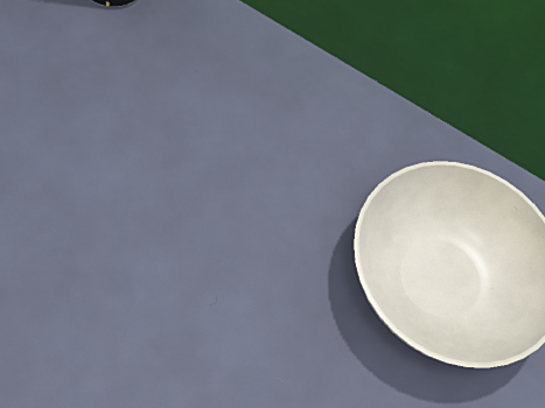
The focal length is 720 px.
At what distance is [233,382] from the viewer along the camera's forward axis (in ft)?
1.558

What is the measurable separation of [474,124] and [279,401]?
0.466 m

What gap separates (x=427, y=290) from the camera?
519 millimetres

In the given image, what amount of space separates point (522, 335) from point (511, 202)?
9.5 centimetres

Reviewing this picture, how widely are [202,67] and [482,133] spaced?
38.5 centimetres

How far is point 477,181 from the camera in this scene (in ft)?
1.729

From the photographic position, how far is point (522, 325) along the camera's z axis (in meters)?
0.498

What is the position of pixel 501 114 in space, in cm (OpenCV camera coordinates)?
(24.9, -9.7, 78.5)

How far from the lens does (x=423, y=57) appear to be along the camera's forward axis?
0.783 meters

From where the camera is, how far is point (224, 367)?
1.569ft

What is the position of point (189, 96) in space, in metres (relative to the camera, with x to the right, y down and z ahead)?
(-0.066, -0.086, 0.565)

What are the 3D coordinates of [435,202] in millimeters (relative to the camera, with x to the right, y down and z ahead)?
(121, -2, 538)

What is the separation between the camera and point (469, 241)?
1.773 feet

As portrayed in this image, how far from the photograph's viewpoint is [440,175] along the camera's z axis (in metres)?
0.527

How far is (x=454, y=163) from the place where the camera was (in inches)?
20.51
